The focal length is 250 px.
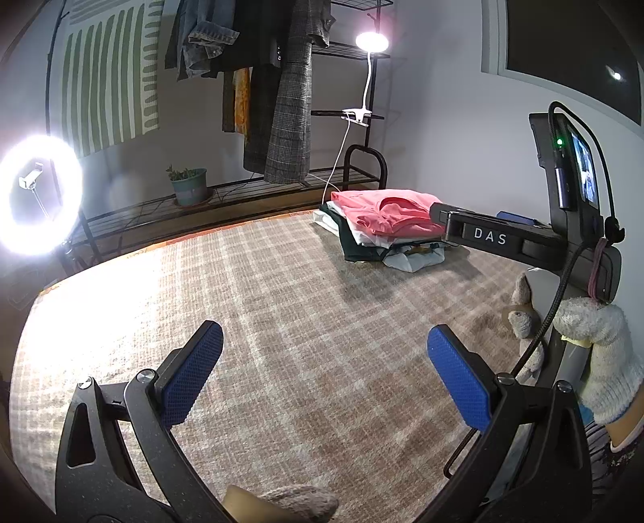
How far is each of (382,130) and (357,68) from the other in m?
0.459

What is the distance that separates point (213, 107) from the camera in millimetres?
992

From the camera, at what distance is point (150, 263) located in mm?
418

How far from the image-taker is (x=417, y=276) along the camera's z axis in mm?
433

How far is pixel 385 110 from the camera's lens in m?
1.379

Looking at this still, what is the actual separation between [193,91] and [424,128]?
1.242 m

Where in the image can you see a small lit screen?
(586,172)

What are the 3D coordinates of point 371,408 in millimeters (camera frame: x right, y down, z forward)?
(55, 172, 238)

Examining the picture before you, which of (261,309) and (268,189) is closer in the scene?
(261,309)

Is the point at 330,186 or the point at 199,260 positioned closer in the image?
the point at 199,260

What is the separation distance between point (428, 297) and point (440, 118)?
1.121 m

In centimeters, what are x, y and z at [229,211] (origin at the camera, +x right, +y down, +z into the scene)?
(-36.8, -18.0, 91.1)

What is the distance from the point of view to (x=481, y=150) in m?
0.894

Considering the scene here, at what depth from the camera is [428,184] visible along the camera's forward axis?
1.271 metres

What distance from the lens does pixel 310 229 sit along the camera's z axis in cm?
54.6

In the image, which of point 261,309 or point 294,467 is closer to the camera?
point 294,467

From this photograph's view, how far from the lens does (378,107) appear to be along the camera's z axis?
56.03 inches

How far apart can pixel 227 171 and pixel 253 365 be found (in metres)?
1.203
